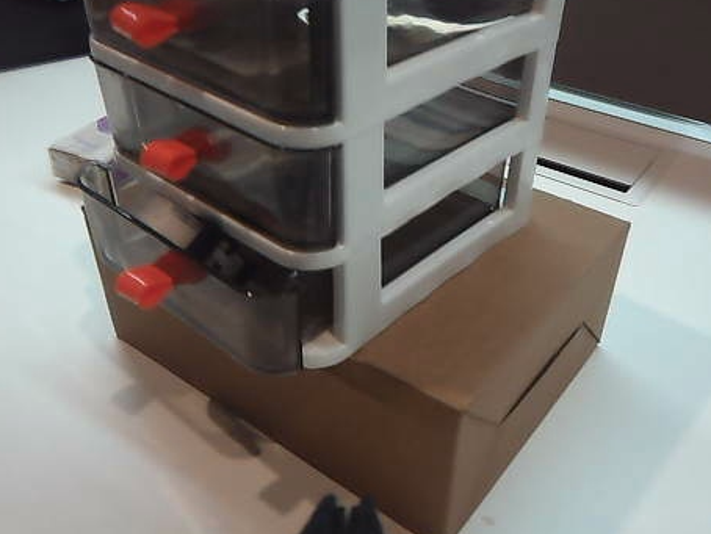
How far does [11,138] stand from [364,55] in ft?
1.66

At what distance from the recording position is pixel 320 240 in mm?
254

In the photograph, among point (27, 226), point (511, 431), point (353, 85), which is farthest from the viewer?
point (27, 226)

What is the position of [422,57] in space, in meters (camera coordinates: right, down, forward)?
(0.024, -0.075, 0.251)

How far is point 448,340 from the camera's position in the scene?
0.30 metres

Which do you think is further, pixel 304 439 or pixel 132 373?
pixel 132 373

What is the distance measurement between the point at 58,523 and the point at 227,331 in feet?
0.46

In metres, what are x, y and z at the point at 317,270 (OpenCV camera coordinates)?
(-0.014, 0.001, 0.266)

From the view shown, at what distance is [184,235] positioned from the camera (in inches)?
10.97

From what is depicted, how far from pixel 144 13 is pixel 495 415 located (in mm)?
205

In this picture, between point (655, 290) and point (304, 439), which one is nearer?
point (304, 439)

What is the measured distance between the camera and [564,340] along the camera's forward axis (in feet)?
1.16

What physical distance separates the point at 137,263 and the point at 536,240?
7.51 inches

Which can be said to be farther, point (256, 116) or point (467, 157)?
point (467, 157)

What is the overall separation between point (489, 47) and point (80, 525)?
10.77 inches

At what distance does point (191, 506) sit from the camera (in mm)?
342

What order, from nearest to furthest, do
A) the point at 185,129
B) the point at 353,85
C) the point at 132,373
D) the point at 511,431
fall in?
the point at 353,85 → the point at 185,129 → the point at 511,431 → the point at 132,373

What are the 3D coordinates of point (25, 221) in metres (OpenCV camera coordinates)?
(-0.234, -0.033, 0.531)

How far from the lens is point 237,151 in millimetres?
251

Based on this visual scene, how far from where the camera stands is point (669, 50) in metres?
0.59

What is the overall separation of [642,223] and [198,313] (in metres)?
0.38

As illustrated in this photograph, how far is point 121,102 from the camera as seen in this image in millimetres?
286

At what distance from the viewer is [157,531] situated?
332 millimetres
